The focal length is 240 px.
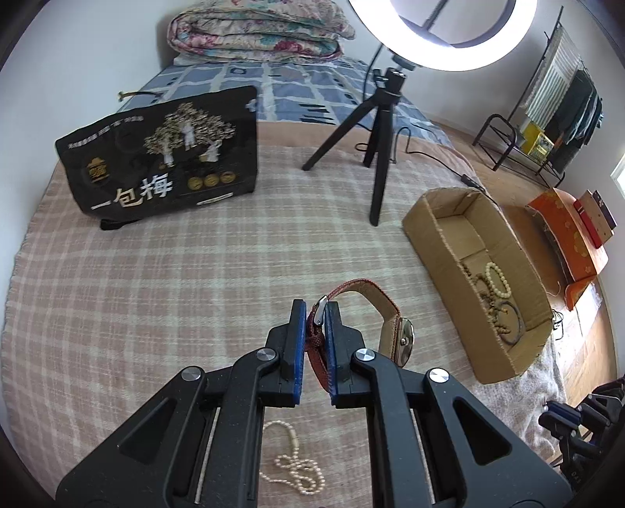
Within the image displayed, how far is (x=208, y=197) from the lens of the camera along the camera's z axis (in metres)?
0.270

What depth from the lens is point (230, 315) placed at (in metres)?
0.216

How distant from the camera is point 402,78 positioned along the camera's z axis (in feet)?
0.680

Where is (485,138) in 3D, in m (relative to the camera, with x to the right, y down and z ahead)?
(1.584, -0.996, 1.627)

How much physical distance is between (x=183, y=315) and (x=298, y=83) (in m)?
0.733

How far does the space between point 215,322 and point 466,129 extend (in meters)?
2.325

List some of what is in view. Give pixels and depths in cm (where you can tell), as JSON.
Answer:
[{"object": "folded quilt", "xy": [257, 31]}, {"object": "black bag", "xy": [164, 156], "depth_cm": 20.6}, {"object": "ring light", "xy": [441, 39]}, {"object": "pink checked blanket", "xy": [156, 281], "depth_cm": 21.3}, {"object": "watch", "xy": [402, 340], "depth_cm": 11.6}]

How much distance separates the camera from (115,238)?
226mm

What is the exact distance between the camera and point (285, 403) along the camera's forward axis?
0.219 ft

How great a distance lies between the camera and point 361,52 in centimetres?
112.2

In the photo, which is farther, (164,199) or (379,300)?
(164,199)

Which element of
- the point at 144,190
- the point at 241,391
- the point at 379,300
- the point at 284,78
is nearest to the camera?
the point at 241,391

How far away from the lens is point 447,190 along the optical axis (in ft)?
0.973

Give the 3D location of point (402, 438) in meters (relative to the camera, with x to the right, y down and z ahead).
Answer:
(0.022, 0.048, 0.043)

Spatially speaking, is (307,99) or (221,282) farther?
(307,99)

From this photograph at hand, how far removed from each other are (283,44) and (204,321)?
99.7cm

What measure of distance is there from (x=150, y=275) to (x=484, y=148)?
7.034ft

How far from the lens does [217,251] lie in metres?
0.249
